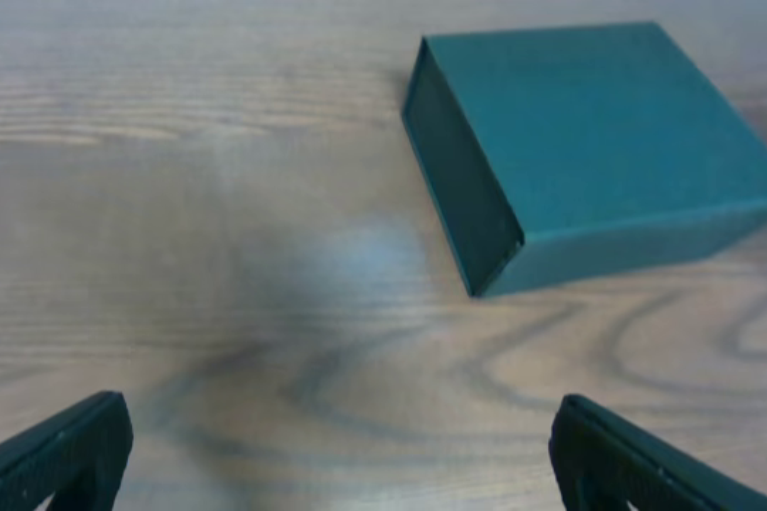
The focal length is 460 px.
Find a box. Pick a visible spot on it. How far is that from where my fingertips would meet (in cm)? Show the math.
Where the fingertips would meet: pixel (332, 418), depth ≈ 9.5 cm
Box: pixel (600, 171), depth ≈ 28.1 cm
Forward = object depth - fingertip depth = 28.1 - 9.5 = 18.6 cm
Right of the fingertips ≈ 16.2 cm
Down from the fingertips ≈ -8.6 cm
Distance = √(forward² + right² + down²) = √(18.6² + 16.2² + (-8.6)²) = 26.1 cm
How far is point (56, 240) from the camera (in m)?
0.322
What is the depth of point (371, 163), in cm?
37.9
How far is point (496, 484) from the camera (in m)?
0.270
